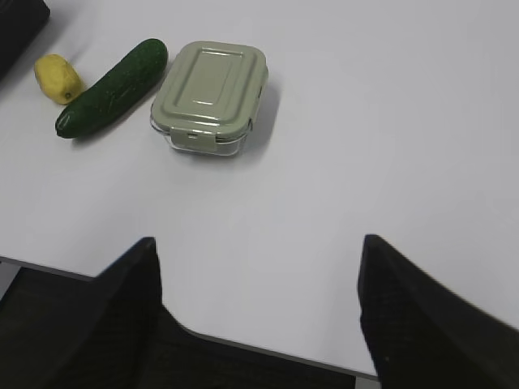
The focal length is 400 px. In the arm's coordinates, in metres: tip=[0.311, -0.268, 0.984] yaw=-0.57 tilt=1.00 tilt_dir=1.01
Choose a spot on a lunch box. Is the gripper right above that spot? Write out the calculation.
Lunch box: pixel (206, 104)
Spot straight below the gripper: (258, 369)
Gap right in the picture ≈ -0.048 m
Gap up in the picture ≈ 0.236 m
Picture right, in the arm's axes = (cos(yaw), sin(yaw)) = (cos(-0.57), sin(-0.57)) = (0.842, -0.540)
Picture up, in the arm's axes = (-sin(yaw), cos(yaw)) = (0.540, 0.842)
Move = gap right × picture right + gap up × picture up = -0.048 × (0.842, -0.540) + 0.236 × (0.540, 0.842) = (0.087, 0.225) m
Target = tip + move = (0.311, -0.268) + (0.087, 0.225) = (0.398, -0.043) m
Distance to move = √(0.087² + 0.225²) = 0.241 m
Lined up (within 0.02 m)? 0.241 ≥ 0.02, so no
